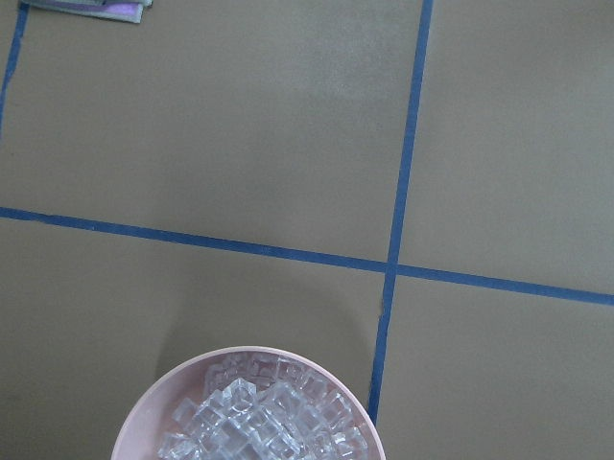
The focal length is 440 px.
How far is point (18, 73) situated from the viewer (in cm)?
44.3

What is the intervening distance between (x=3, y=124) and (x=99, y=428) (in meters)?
0.312

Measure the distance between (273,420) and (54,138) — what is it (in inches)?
13.37

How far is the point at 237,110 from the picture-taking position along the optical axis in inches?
17.17

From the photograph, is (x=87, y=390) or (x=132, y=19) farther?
(x=132, y=19)

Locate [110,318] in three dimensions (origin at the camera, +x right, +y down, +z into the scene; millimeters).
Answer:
(-188, 86, 422)

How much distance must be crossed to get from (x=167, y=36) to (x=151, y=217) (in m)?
0.182

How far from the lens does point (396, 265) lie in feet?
1.383

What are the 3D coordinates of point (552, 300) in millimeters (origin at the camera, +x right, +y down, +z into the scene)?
(230, 68, 417)

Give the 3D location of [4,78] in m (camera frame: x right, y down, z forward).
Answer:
(-0.305, -0.151, 0.443)

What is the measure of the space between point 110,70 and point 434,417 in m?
0.458

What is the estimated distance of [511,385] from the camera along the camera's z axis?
411 mm

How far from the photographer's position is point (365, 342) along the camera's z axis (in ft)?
1.365

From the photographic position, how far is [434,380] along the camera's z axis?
1.354 ft

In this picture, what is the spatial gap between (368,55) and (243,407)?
345 millimetres

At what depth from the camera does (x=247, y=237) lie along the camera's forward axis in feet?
1.398

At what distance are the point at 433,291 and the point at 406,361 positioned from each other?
70 millimetres

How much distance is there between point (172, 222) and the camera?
1.406 ft

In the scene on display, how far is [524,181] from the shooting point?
1.397 ft
